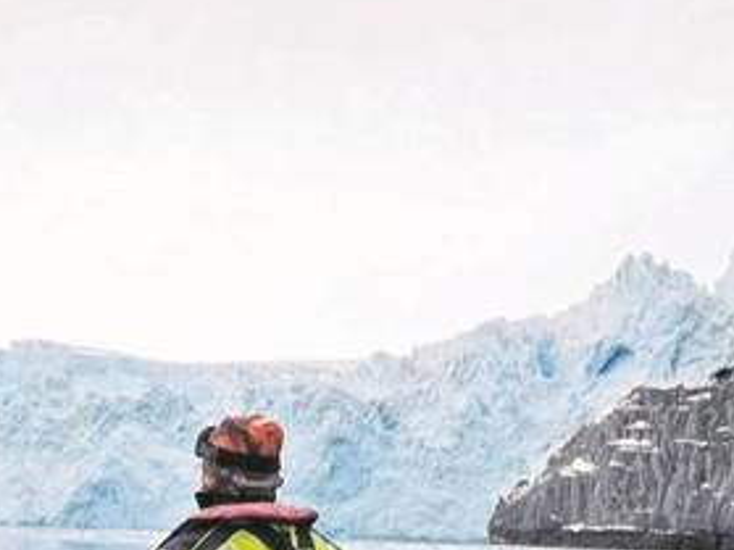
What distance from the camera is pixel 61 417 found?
38.5 m

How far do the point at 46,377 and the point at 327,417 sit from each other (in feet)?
37.8

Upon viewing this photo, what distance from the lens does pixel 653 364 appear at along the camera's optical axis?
142 ft

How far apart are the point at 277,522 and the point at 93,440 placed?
38.3 metres

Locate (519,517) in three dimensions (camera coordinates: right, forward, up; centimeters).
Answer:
(660, 4786, -1114)

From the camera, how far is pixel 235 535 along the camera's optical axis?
1.99 meters

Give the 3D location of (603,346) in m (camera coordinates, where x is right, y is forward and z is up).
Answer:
(8.82, 43.31, -3.02)

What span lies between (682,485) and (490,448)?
28.6ft

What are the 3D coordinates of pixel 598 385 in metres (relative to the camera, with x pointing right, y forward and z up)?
(8.59, 42.79, -4.54)

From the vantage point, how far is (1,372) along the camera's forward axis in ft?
131

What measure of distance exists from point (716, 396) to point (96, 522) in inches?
992

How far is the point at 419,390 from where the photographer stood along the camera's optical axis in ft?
140

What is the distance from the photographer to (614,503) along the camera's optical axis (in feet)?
150

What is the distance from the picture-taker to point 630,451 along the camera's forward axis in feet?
146

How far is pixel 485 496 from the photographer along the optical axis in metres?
42.6

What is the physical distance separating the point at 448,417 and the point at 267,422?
39.4 m

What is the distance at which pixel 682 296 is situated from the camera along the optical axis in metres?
43.2

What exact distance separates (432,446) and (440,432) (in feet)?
2.06
